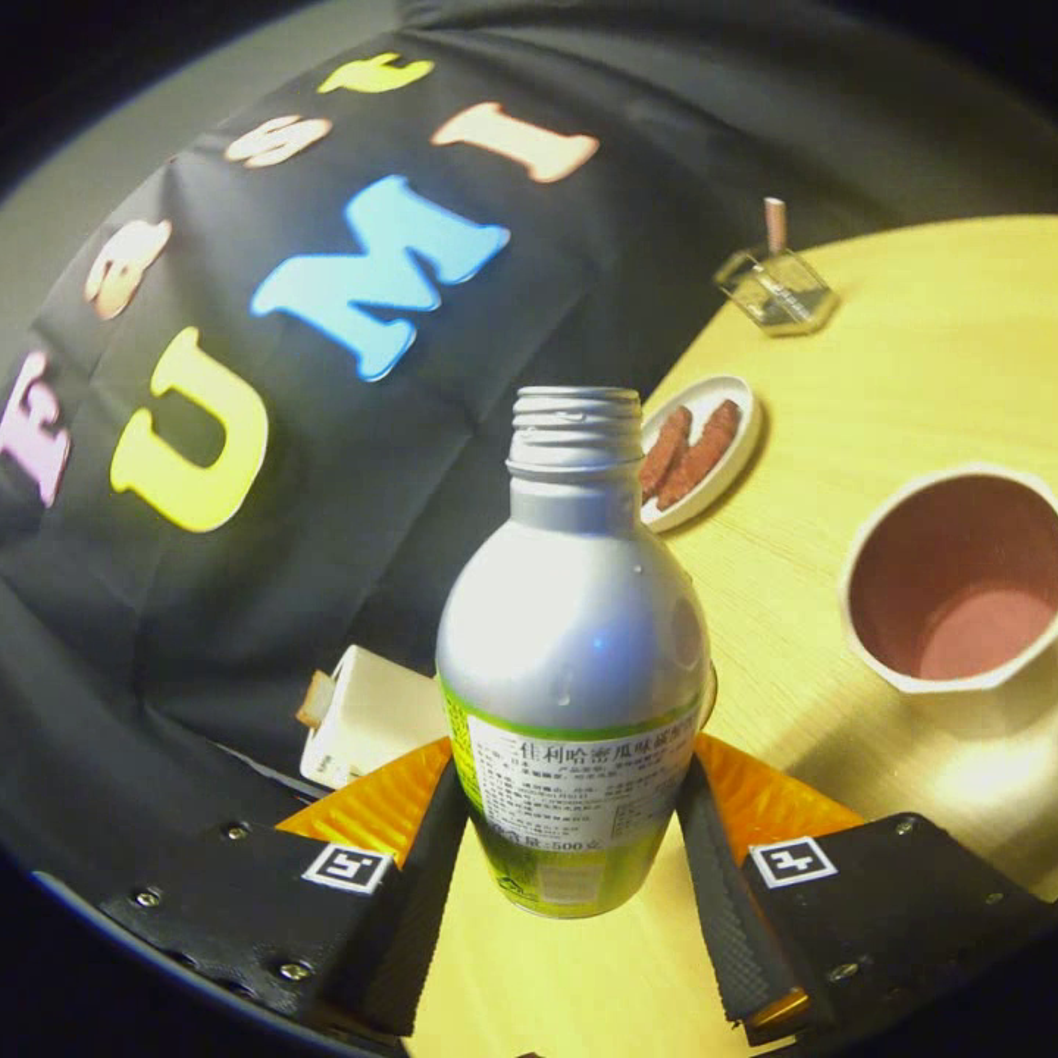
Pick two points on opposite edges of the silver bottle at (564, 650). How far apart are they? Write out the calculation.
Actual span ≈ 5.7 cm
Endpoints: (438, 678), (702, 620)
Apparent span = sqrt((702 - 438)^2 + (678 - 620)^2) = 270 px
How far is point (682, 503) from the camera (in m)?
0.416
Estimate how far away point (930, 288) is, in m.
0.315
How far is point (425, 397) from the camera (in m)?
0.638
